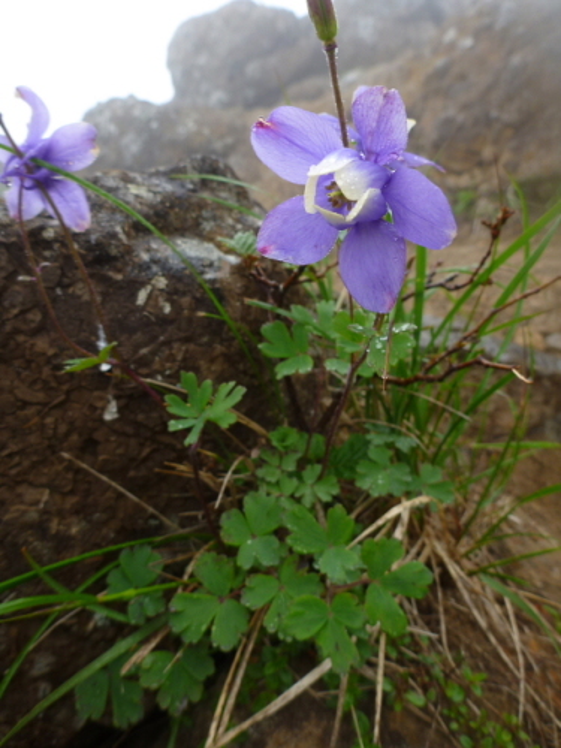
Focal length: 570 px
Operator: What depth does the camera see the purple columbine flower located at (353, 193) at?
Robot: 4.3in
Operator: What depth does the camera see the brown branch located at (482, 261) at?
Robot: 6.5in
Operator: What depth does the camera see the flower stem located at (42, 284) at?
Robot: 5.8in
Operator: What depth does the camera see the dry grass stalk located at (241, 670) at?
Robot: 6.0in
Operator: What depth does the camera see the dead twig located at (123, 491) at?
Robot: 6.4in
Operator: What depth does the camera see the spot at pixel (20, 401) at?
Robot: 6.0in
